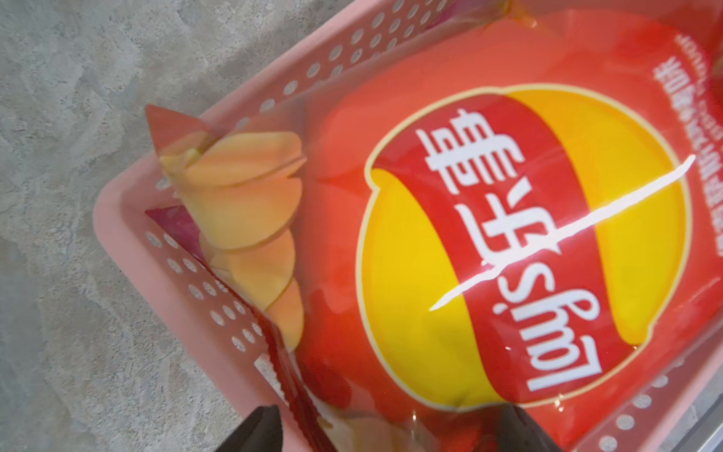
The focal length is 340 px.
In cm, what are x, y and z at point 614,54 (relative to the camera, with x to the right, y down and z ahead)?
(6.7, -4.3, 8.2)

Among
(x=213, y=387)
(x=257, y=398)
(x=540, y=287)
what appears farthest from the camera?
(x=213, y=387)

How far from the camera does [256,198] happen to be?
8.9 centimetres

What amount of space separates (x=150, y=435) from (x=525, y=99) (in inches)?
10.30

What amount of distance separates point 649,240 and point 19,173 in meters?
0.32

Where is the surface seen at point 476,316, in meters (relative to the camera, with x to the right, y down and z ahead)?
(0.028, 0.021, 0.079)

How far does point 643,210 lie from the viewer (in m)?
0.08

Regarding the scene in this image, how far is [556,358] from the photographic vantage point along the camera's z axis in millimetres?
80

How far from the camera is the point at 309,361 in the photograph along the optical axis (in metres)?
0.09

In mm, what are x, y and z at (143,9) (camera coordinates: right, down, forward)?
(-144, -136, 240)

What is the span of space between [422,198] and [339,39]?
0.12 meters

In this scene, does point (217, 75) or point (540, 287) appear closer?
point (540, 287)

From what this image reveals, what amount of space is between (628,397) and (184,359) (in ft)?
0.75

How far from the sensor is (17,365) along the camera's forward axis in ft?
0.71

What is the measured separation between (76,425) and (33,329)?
5.9cm

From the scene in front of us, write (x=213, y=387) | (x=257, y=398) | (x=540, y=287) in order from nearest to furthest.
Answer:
(x=540, y=287)
(x=257, y=398)
(x=213, y=387)

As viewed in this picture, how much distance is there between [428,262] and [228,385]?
0.363 feet

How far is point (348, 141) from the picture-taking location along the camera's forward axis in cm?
8.6

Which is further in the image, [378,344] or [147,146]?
[147,146]

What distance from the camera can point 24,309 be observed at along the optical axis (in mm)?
219

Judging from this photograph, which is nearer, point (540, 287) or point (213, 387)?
point (540, 287)

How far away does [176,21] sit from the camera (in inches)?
9.45

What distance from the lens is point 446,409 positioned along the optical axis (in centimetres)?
8.7
